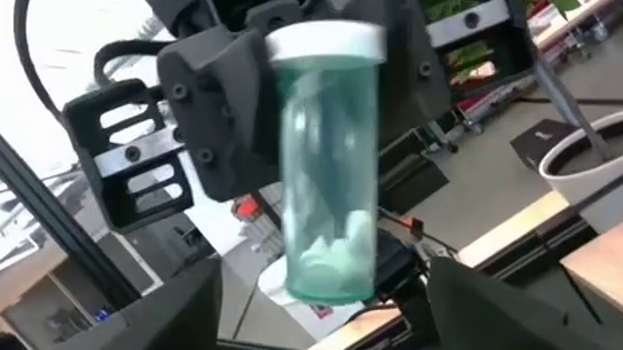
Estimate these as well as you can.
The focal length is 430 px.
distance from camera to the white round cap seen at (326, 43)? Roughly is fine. Approx. 0.10 m
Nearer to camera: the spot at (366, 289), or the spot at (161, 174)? The spot at (366, 289)
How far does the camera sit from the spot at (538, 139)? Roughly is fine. Approx. 2.83 m
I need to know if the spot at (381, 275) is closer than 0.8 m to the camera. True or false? True
